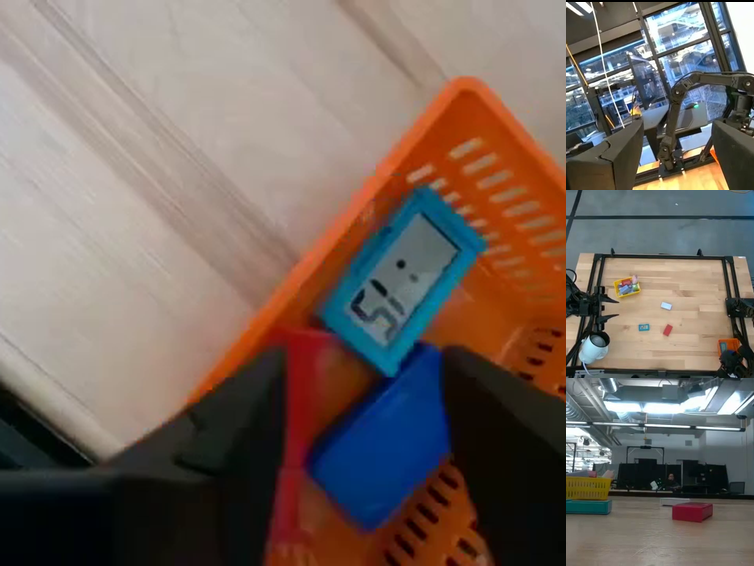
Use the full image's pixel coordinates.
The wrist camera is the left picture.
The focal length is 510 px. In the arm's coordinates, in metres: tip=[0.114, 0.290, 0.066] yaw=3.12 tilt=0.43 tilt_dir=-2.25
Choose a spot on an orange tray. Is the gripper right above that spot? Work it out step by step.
Orange tray: at (561, 299)
Spot straight below the gripper: (293, 329)
Offset right in the image ≈ 0.098 m
Offset up in the image ≈ 0.010 m
Image right, in the arm's axes = (cos(yaw), sin(yaw)) = (cos(3.12), sin(3.12)) = (-1.000, 0.022)
Image up, in the arm's axes = (-sin(yaw), cos(yaw)) = (-0.022, -1.000)
Move = offset right × image right + offset up × image up = 0.098 × (-1.000, 0.022) + 0.010 × (-0.022, -1.000) = (-0.098, -0.008) m
Target = tip + move = (0.114, 0.290) + (-0.098, -0.008) = (0.016, 0.282) m
Length of the move = √((-0.098)² + (-0.008)²) = 0.098 m
Lined up (within 0.02 m)? 0.098 ≥ 0.02, so no
